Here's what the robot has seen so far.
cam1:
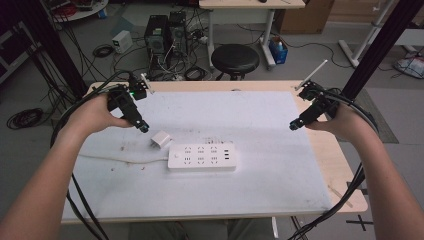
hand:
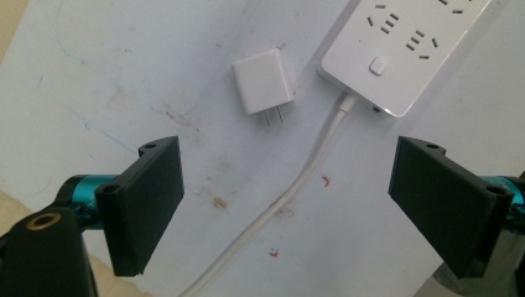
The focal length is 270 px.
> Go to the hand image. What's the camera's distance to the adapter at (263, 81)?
About 23.9 centimeters
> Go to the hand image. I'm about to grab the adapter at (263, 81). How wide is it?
About 4.4 centimeters
